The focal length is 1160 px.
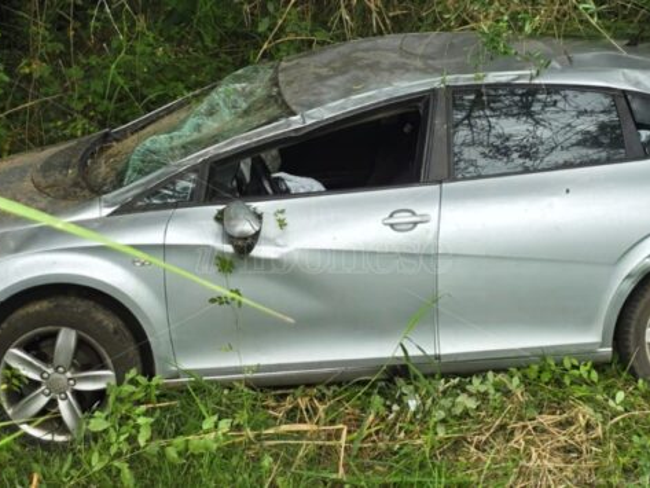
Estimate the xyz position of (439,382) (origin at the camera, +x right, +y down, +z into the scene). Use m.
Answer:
(0.44, 0.54, 4.48)

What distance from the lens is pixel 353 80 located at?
468 centimetres

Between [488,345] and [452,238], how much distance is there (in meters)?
0.46

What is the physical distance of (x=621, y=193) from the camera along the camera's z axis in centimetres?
438

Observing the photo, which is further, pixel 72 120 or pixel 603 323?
pixel 72 120

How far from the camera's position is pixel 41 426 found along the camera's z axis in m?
4.50

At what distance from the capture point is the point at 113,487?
4.12 m

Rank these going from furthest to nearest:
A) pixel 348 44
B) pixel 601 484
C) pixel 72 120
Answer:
pixel 72 120 > pixel 348 44 > pixel 601 484

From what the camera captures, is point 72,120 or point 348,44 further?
point 72,120

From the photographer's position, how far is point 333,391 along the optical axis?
4.61m

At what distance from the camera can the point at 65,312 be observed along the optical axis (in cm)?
441

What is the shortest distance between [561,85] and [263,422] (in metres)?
1.73

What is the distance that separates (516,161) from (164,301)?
1441 mm

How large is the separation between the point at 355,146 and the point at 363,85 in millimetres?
286

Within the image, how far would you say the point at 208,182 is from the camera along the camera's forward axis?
444 centimetres

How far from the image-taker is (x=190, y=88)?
718cm

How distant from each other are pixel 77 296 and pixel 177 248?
0.44 meters

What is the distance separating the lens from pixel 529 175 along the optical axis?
14.5 ft

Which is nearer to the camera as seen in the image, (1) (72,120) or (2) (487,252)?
(2) (487,252)

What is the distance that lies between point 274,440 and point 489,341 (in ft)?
2.97

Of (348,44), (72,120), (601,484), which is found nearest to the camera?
(601,484)

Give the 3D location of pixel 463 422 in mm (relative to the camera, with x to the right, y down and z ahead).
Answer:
(529, 681, 4431)

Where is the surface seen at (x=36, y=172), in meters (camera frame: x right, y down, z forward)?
(-1.25, -0.31, 5.02)
